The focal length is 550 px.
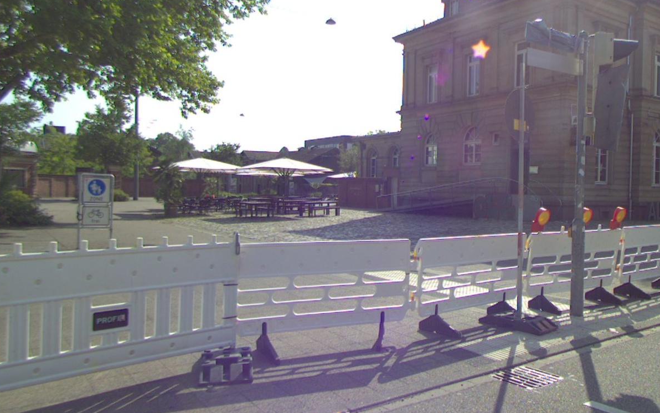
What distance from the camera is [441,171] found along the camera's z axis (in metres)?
30.1

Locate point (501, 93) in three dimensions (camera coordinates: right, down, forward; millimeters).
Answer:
(8327, -5268, 25812)

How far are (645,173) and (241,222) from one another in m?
19.2

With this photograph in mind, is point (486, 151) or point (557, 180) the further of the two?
point (486, 151)

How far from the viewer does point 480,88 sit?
2746 cm

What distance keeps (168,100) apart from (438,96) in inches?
556

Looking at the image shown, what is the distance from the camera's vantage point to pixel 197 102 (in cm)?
2942

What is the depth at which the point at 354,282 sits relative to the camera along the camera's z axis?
898cm

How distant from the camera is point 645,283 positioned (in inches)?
343

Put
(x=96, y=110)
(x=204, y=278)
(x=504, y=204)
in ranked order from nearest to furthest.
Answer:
(x=204, y=278), (x=504, y=204), (x=96, y=110)

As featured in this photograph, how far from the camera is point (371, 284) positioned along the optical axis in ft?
29.2

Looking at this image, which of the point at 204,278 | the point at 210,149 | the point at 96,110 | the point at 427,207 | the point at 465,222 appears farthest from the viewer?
the point at 210,149

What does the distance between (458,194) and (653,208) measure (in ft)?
31.4

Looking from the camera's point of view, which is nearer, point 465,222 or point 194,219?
point 465,222

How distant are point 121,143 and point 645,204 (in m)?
39.1

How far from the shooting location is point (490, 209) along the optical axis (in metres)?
24.6

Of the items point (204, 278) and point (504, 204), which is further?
point (504, 204)

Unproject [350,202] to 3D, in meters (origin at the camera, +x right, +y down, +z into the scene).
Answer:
(1.58, -0.26, 39.43)

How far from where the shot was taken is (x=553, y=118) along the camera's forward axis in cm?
2339

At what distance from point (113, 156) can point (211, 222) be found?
82.8 feet

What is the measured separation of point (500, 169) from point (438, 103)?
5795mm

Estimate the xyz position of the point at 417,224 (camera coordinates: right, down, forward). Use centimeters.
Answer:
(351, 68, 2180)

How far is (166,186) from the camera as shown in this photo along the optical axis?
2962 centimetres
